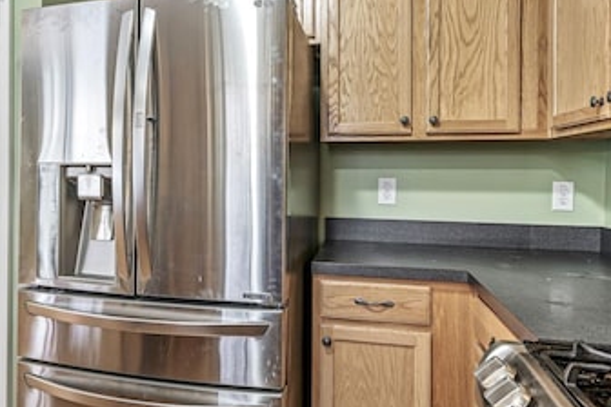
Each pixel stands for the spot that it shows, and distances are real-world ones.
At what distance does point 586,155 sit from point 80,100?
2117 millimetres

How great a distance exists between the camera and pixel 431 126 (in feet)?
7.55

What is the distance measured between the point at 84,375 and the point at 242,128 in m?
0.93

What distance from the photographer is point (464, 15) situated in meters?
2.25

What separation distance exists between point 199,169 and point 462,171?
1406 mm

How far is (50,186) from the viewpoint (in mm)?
1741

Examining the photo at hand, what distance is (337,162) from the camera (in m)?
2.69

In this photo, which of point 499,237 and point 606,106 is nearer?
point 606,106

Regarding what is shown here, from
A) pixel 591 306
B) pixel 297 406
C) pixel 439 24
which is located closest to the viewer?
pixel 591 306

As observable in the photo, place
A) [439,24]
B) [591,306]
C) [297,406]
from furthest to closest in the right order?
1. [439,24]
2. [297,406]
3. [591,306]

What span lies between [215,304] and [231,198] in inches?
12.7

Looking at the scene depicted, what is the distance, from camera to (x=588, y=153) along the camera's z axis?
2.59 meters

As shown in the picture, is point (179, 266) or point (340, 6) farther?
point (340, 6)

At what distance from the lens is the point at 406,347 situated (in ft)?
6.56

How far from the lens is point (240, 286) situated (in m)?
1.67

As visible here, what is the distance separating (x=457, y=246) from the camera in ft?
8.51

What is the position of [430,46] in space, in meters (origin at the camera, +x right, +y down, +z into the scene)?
(0.48, -0.63, 2.27)

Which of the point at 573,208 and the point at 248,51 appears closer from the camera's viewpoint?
the point at 248,51

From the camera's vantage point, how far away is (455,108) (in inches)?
90.2

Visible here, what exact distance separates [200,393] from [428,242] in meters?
1.36

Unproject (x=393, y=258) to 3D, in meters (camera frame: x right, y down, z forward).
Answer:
(0.32, 0.21, 2.18)

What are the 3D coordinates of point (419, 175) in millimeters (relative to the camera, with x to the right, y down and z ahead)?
(507, -135, 2652)

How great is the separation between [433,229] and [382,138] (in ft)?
1.80
